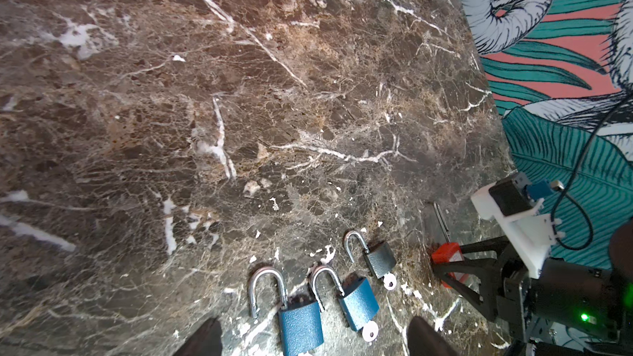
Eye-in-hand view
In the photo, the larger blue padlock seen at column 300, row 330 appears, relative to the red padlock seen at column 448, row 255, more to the left.
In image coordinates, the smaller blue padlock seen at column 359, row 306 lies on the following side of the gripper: right.
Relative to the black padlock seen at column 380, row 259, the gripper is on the left.
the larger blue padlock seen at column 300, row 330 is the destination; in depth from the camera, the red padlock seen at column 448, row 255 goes closer
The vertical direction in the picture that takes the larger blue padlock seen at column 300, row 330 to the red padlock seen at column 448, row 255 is up.
